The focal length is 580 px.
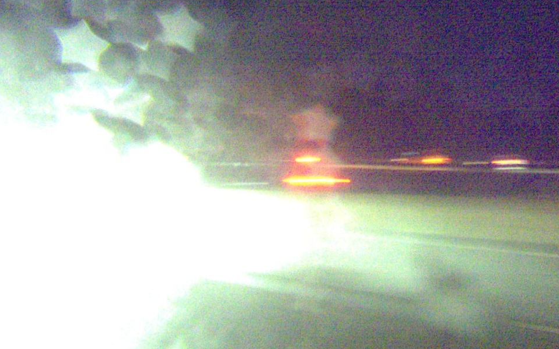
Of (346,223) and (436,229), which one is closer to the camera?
(436,229)

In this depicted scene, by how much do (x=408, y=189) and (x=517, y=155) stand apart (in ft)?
116

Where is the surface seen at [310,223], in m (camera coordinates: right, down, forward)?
(0.79, 1.16, 14.29)

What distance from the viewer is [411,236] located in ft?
38.7

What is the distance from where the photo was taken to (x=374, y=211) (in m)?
13.2

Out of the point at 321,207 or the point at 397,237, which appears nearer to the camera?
the point at 397,237

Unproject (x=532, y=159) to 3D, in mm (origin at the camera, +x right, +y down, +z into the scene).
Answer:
(20826, -1171, 45805)

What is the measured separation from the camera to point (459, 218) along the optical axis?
11469 millimetres

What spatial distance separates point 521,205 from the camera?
10.4 m

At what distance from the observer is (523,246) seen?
33.3 ft

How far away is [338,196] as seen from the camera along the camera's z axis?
14.0 meters

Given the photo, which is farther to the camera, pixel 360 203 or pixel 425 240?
pixel 360 203

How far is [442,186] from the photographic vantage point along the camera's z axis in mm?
14559

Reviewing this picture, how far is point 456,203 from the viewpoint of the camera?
37.9 feet

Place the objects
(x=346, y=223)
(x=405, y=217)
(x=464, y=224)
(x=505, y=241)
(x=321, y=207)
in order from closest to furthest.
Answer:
(x=505, y=241) → (x=464, y=224) → (x=405, y=217) → (x=346, y=223) → (x=321, y=207)

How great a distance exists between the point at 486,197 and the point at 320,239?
418cm

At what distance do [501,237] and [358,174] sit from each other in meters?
15.5

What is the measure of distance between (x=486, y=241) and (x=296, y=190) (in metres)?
8.75

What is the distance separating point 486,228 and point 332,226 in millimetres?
3942

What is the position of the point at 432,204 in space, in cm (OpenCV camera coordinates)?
(323, 63, 1200)

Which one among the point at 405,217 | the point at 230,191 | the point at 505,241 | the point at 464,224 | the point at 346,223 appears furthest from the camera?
the point at 230,191

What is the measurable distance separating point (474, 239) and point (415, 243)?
1166 mm

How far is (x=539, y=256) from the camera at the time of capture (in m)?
9.40
